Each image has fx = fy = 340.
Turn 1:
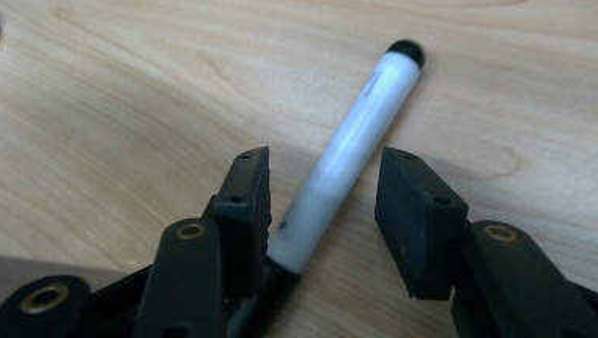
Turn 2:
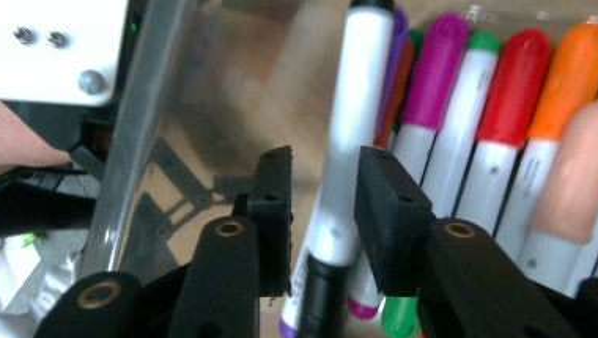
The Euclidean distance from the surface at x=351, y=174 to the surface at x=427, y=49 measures 3 inches.
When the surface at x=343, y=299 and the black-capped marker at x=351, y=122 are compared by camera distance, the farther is the surface at x=343, y=299.
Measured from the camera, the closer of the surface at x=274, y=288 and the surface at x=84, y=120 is the surface at x=274, y=288.
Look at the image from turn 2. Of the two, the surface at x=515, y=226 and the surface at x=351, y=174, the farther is the surface at x=515, y=226.
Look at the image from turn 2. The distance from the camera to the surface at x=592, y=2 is 6 inches.
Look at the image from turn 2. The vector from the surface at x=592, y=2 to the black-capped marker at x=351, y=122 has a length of 5 inches.
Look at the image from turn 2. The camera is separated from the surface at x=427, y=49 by 5 inches.
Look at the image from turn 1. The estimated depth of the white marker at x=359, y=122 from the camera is 5 inches.
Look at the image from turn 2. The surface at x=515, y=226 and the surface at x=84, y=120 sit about 7 inches from each other.
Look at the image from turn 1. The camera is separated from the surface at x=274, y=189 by 5 inches.
